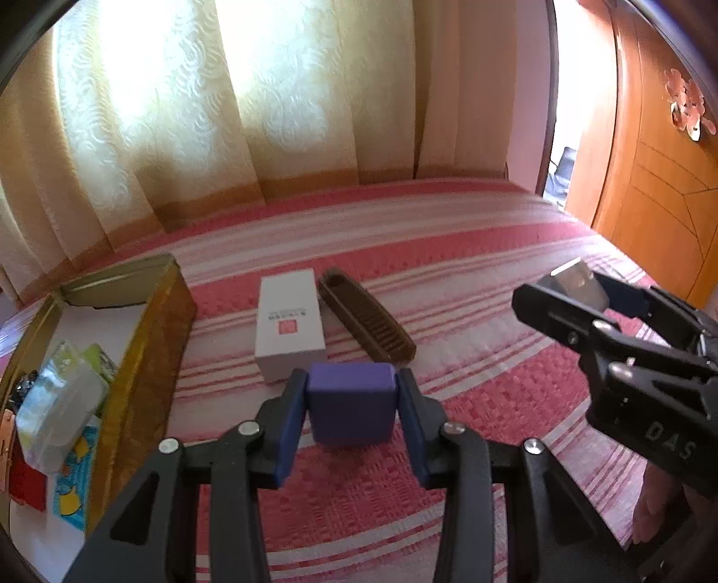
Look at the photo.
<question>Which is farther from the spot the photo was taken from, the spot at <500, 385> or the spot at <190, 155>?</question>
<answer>The spot at <190, 155> sits farther back.</answer>
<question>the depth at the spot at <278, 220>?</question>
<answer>The depth is 32.8 cm.</answer>
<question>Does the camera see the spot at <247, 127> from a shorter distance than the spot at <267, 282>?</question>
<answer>no</answer>
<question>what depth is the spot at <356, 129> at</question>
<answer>Somewhere near 35.0 cm.</answer>
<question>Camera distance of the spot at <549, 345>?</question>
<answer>It's about 17.2 cm away.</answer>
